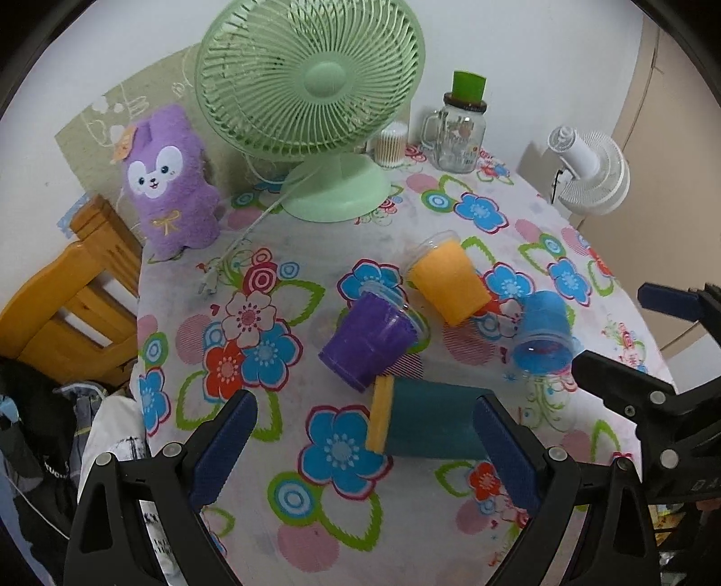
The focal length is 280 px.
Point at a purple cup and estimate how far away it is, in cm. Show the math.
Location: (379, 328)
Edge pixels: (345, 317), (397, 359)
Apparent span = sqrt((397 - 345)^2 + (359 - 317)^2) = 67 px
Real span: about 5.8 cm
Depth = focal length * real span / apparent span = 280 * 5.8 / 67 = 24.2 cm
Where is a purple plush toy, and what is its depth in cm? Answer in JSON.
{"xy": [174, 198], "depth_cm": 28.3}
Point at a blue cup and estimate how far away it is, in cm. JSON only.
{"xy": [544, 310], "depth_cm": 23.6}
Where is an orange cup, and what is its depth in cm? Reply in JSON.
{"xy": [441, 271], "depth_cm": 25.6}
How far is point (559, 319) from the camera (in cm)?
22.3
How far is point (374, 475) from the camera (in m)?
0.22
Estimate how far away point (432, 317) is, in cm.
29.8
